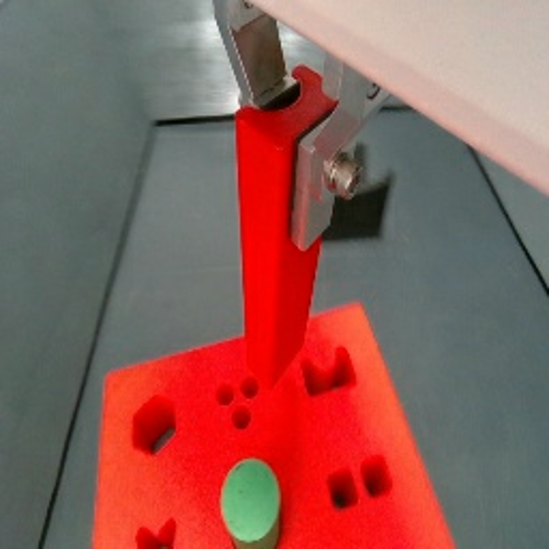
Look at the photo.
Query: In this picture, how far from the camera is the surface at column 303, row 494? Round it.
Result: About 23 centimeters.
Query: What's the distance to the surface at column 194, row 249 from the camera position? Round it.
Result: About 42 centimeters.
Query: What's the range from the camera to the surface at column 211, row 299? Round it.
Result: About 38 centimeters.
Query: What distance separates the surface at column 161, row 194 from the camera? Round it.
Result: About 48 centimeters.
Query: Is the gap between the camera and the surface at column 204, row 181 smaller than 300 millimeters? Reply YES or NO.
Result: NO.
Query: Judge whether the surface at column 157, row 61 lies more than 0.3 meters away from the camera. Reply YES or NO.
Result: YES.
